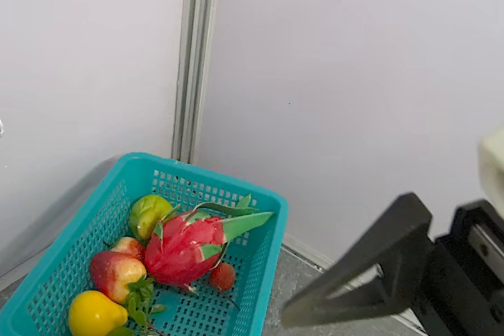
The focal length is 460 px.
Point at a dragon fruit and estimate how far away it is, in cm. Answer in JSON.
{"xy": [187, 245], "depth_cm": 61.5}
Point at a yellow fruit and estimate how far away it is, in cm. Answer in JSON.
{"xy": [96, 316], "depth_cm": 55.1}
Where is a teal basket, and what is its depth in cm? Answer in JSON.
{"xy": [215, 328], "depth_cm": 63.3}
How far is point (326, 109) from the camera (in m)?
0.720
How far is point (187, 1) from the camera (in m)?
0.727
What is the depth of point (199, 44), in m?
0.765
